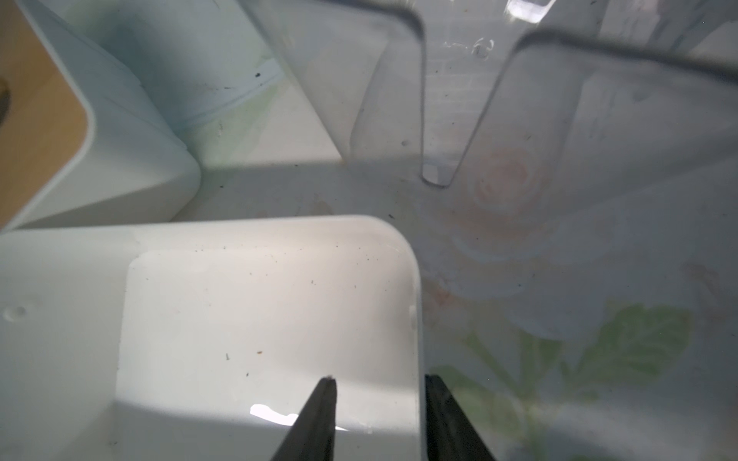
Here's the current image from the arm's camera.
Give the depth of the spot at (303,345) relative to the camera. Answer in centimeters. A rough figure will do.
Estimated at 14 cm.
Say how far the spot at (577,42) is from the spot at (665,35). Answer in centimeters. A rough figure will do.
roughly 4 cm
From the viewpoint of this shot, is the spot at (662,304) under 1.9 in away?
Nope.
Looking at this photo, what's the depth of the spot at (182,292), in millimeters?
About 151 mm from the camera.
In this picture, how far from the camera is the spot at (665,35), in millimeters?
That's 134 mm.
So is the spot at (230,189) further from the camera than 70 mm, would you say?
Yep.
